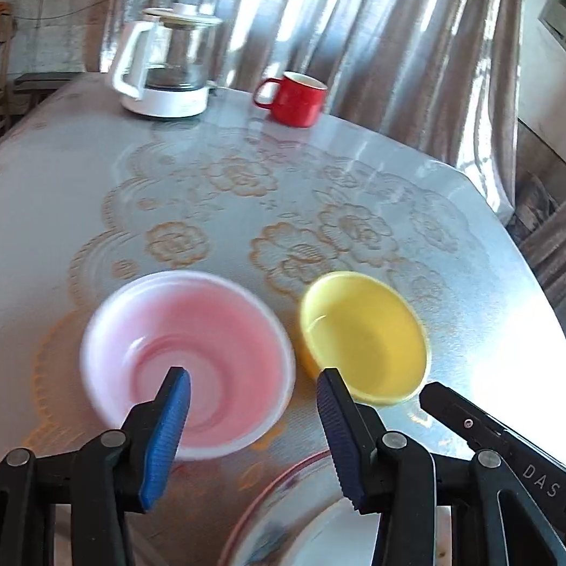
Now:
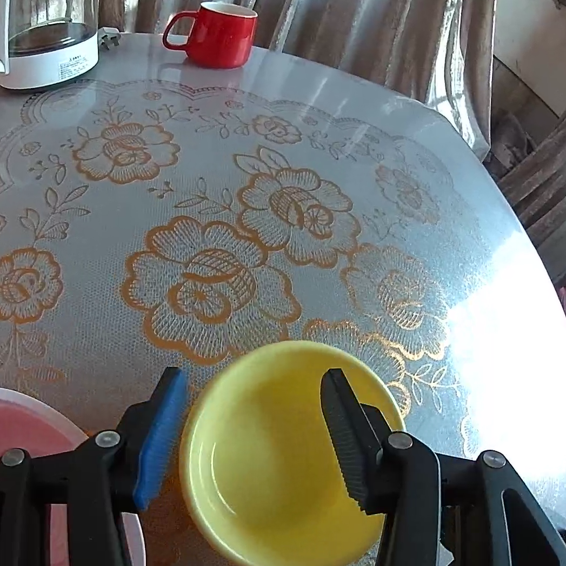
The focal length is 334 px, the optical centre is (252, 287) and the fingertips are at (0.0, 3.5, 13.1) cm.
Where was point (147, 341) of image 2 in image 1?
[268, 287]
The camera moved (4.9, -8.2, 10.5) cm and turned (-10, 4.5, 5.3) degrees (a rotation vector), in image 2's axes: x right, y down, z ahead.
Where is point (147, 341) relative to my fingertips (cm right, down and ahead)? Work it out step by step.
Same point in image 1: (268, 287)
Lens distortion: small
Corrected for the turn = (268, 287) rotated by (10, -4.5, -5.3) degrees = (239, 228)
Parallax in y = 228 - 341 = -113 px
Pixels from centre = 228 - 287 = -59 px
Depth = (focal length * move down - pixels from centre * move ahead) / parallax = (334 * (-8.2) - (-59) * 10.5) / (-113) = (-2738.8 - (-619.5)) / (-113) = -2119.3 / (-113) = 18.8 cm
Right of the camera ≈ -6.2 cm
Down from the camera ≈ 3.2 cm
From the fingertips = (right, down, depth) - fingertips = (-6.2, 3.2, 18.8) - (0.0, 3.5, 13.1) = (-6.2, -0.3, 5.7) cm
Between the fingers? no
